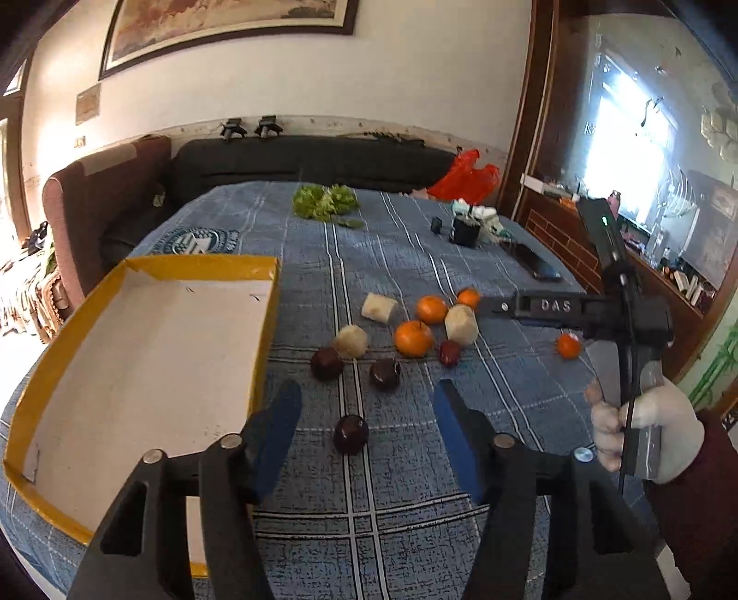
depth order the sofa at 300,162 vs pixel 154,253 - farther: sofa at 300,162
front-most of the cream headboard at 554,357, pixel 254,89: Can't see any cream headboard
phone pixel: 535,263
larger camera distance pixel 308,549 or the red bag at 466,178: red bag at 466,178
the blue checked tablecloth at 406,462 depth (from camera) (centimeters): 18.6
